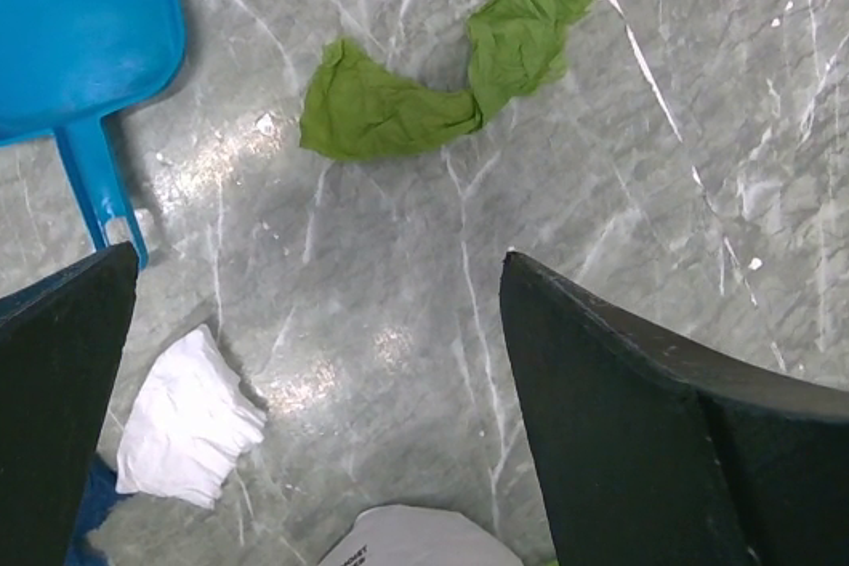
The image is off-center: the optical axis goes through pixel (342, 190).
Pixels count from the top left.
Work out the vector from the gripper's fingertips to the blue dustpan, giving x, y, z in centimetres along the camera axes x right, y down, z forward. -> (-13.4, -10.5, 14.0)
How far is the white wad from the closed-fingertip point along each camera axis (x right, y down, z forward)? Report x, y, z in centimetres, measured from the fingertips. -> (-6.5, 9.1, 14.9)
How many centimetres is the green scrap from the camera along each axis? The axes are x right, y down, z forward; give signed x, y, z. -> (7.3, -6.2, 29.0)
